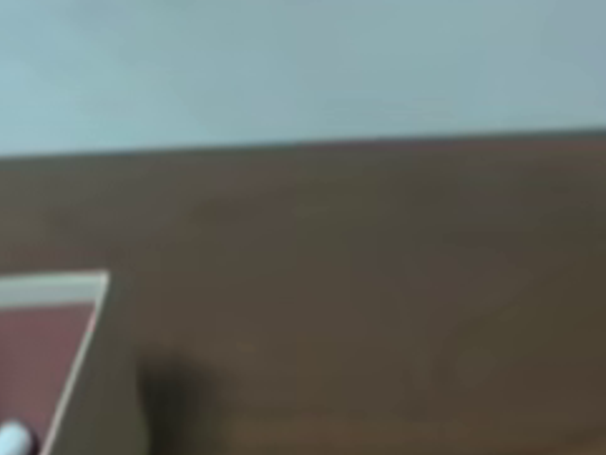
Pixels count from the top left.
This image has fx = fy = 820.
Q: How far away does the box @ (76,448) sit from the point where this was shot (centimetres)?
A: 26.7cm.
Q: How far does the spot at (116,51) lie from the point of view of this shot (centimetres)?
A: 60.3cm.
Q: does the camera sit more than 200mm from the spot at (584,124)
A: Yep.
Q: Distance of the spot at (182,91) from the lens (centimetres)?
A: 61.4cm.
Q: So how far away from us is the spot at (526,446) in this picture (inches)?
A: 13.4in.
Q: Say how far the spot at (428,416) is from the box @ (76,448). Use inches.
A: 6.4in.
